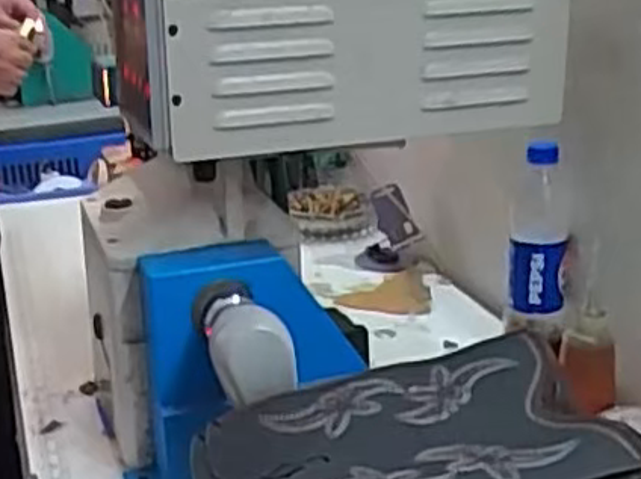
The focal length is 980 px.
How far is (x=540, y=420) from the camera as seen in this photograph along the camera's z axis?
0.620 metres

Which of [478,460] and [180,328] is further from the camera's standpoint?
[180,328]

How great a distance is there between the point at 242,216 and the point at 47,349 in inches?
17.10

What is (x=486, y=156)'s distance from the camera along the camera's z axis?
4.605 ft

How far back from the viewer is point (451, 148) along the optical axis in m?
1.400

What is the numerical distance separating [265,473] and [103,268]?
10.86 inches

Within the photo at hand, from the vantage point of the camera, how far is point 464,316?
1.132 m

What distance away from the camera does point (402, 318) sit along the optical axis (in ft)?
3.694

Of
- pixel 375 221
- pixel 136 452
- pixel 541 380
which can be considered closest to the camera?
pixel 541 380

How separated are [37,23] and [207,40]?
779 mm

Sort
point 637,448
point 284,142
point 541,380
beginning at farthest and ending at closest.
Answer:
point 284,142 > point 541,380 > point 637,448

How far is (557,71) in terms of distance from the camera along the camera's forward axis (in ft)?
2.535

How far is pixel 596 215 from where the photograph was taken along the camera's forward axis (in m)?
0.915

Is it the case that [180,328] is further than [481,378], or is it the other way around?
[180,328]

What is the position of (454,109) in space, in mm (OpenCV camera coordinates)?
(104, -102, 771)

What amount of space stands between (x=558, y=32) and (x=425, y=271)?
54.0cm

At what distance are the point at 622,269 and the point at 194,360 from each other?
0.399m

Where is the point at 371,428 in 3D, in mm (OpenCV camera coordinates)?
(33, 123, 638)

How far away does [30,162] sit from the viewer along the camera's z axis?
1972 millimetres

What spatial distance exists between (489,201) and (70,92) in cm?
109.7

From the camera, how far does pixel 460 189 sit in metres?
1.498

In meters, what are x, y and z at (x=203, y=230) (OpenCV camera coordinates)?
(-0.099, -0.008, 0.825)

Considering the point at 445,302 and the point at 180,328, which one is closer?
the point at 180,328
